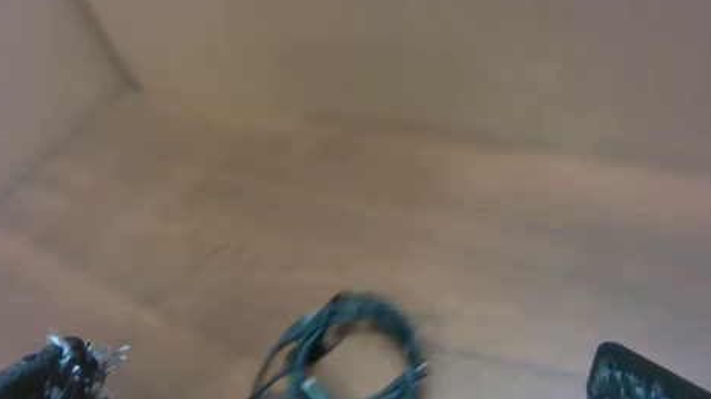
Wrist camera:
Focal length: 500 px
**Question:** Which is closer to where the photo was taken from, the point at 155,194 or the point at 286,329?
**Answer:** the point at 286,329

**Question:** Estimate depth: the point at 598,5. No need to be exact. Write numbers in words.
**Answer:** four hundred fifty-three millimetres

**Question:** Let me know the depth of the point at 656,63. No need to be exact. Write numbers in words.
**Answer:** four hundred sixty-five millimetres

